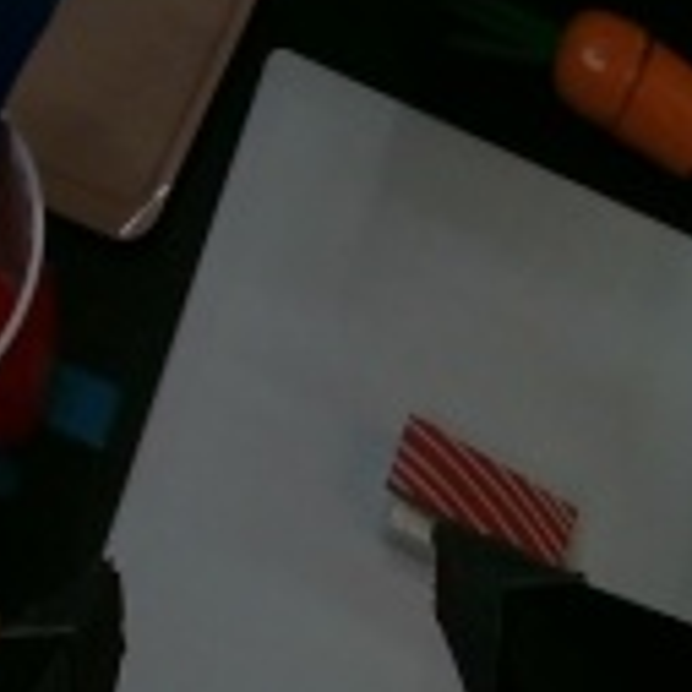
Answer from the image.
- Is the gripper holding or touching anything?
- One of its dark fingers is right by a small red and white striped block and may be touching it, but no firm grip is visible.
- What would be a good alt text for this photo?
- A dim view from a robot gripper over a pale board with a striped block on it and a toy carrot nearby.
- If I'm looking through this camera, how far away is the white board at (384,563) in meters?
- 0.353 m
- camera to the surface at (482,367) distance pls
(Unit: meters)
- 0.373 m
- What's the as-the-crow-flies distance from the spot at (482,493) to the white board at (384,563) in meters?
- 0.046 m
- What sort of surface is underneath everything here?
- A dark, nearly black surface
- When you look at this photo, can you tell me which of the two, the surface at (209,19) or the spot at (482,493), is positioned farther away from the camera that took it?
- the surface at (209,19)
